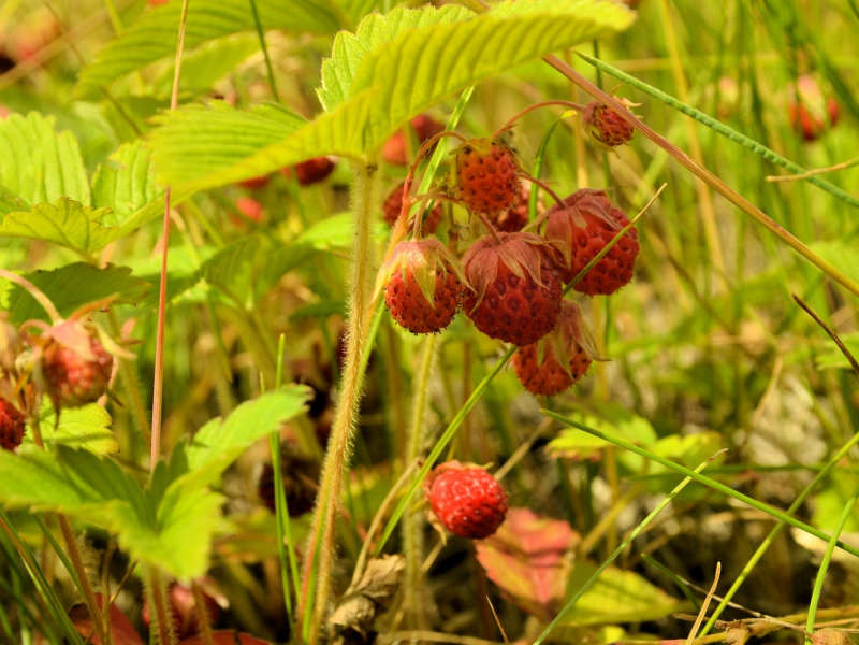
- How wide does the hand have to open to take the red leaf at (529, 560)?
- Just about 0.015m.
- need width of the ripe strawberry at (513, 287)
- Probably around 0.013m.
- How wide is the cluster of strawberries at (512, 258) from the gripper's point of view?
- Approximately 0.031m.
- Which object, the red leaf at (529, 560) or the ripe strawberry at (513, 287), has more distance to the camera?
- Probably the red leaf.
